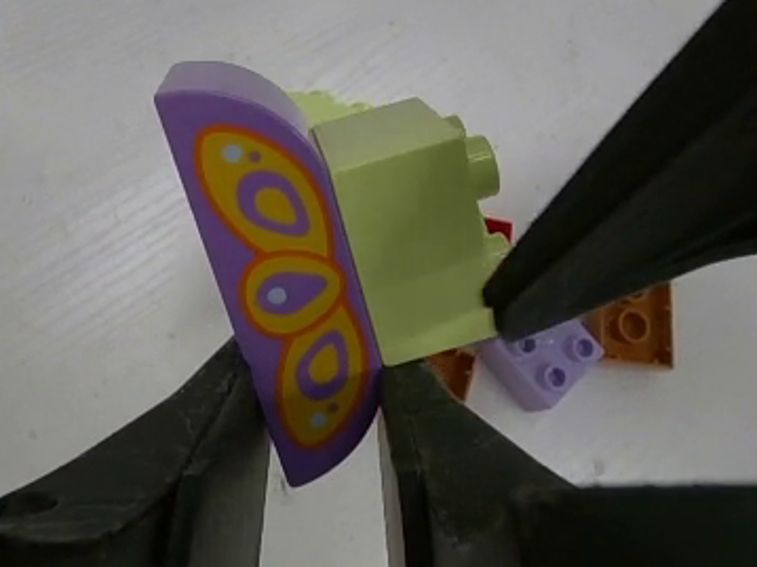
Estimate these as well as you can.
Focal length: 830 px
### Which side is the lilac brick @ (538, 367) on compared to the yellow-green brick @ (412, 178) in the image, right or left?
right

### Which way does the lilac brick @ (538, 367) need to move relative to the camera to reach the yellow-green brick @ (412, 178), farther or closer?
closer

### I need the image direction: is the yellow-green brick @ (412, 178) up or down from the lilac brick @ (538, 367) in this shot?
up

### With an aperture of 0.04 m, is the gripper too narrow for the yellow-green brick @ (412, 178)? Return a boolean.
false

